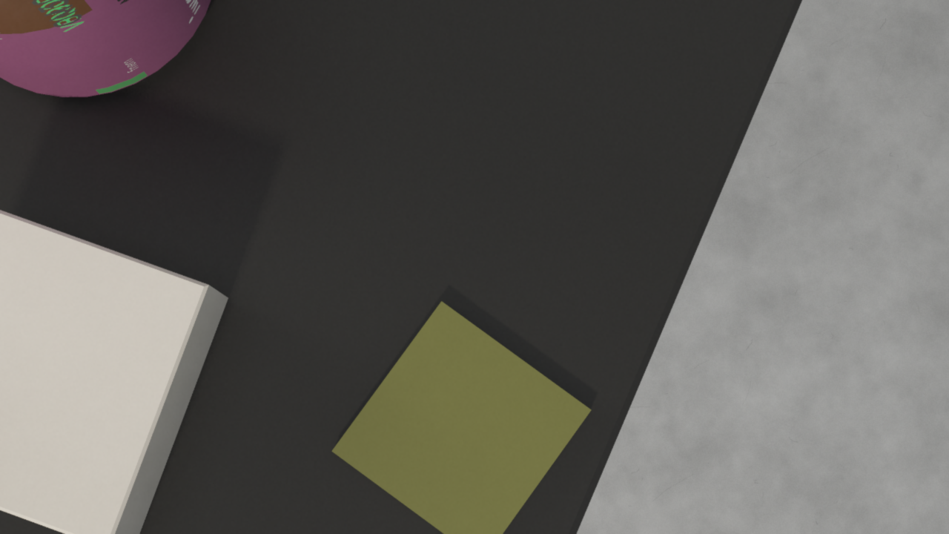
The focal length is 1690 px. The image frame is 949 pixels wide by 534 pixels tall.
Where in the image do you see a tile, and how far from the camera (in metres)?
(461, 428), 0.427 metres

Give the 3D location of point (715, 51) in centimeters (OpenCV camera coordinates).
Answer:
(6.3, -5.6, 44.2)

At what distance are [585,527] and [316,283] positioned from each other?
0.920m

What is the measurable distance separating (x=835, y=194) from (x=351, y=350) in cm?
97.9

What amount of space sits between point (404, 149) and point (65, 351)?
0.333ft

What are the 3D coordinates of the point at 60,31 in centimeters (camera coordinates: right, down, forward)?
(-9.1, -5.2, 37.3)

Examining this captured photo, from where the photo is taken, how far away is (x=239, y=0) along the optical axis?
0.443m

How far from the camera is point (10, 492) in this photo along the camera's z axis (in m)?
0.394

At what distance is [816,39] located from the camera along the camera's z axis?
1369 millimetres

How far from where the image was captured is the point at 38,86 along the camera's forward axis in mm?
423

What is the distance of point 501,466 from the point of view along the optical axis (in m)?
0.425

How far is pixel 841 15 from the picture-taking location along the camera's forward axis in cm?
137.1

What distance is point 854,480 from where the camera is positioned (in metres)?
1.329

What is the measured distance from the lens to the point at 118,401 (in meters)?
0.396

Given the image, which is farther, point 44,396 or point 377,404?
point 377,404

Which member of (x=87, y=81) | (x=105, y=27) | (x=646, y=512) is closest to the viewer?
(x=105, y=27)

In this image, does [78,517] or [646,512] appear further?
[646,512]

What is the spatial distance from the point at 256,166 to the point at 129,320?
6.0 centimetres
